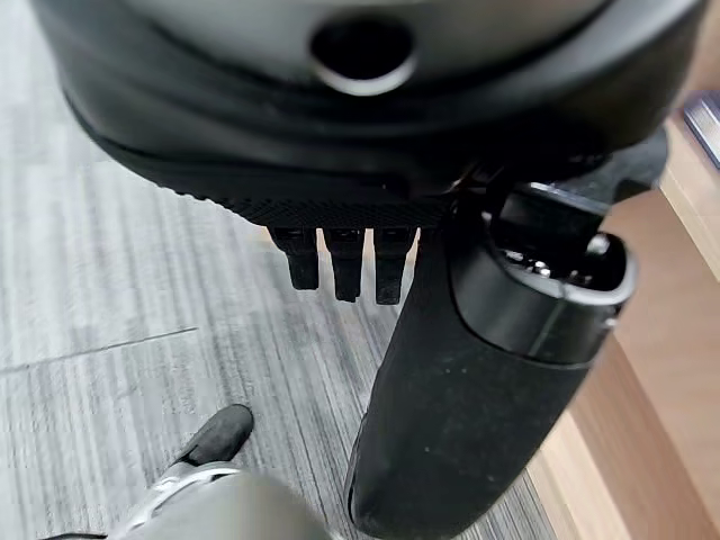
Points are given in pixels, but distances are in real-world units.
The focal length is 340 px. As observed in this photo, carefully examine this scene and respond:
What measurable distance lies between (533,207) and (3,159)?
2.946 ft

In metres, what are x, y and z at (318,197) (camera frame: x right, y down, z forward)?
(-0.010, -0.016, 0.061)

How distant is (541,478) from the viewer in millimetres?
643

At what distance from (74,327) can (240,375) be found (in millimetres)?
259

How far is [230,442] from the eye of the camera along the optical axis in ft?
1.724

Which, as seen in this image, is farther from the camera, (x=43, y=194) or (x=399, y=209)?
(x=43, y=194)

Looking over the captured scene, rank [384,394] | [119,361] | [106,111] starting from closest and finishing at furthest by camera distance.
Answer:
1. [106,111]
2. [384,394]
3. [119,361]

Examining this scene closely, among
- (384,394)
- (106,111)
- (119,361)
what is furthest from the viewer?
(119,361)

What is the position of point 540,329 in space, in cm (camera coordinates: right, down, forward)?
(2.5, 0.7, 5.2)

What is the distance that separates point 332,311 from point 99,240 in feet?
1.370

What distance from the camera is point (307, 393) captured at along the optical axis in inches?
23.22

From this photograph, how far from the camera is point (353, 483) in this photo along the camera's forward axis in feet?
0.290

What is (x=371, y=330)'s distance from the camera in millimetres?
657

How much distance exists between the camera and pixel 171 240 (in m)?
0.623

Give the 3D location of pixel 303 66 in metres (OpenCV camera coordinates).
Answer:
(-0.009, -0.028, 0.044)

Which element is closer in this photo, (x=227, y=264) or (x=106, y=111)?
(x=106, y=111)

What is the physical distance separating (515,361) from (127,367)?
64.0cm

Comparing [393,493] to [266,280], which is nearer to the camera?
[393,493]

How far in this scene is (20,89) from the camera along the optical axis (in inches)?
25.50

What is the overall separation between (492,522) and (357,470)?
0.665 m

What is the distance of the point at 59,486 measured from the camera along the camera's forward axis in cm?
45.9

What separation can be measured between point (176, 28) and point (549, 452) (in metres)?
0.758

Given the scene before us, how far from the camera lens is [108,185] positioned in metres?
0.630
